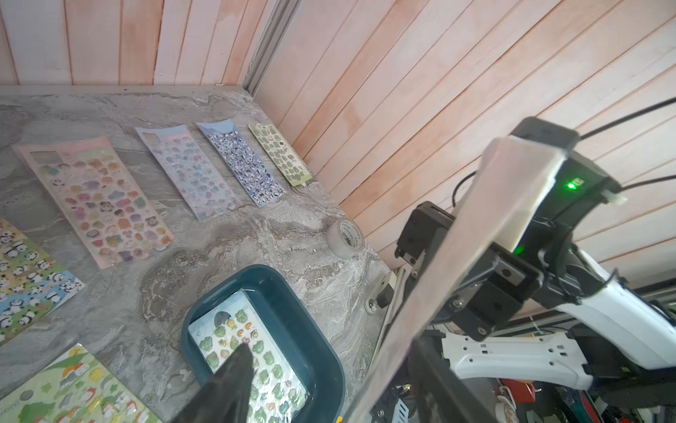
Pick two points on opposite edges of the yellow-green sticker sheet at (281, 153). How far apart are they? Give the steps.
Real span ≈ 20.0 cm
Opposite edges: (258, 123), (304, 183)
Apparent span = sqrt((304 - 258)^2 + (183 - 123)^2) = 76 px
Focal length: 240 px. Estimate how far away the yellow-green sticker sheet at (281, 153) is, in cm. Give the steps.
Distance = focal length * real span / apparent span = 240 * 20.0 / 76 = 63.2 cm
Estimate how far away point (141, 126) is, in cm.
43.2
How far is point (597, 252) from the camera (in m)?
0.54
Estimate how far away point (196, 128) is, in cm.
51.1
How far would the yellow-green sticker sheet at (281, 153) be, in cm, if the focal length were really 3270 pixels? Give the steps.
Distance = focal length * real span / apparent span = 3270 * 20.0 / 76 = 860.5 cm
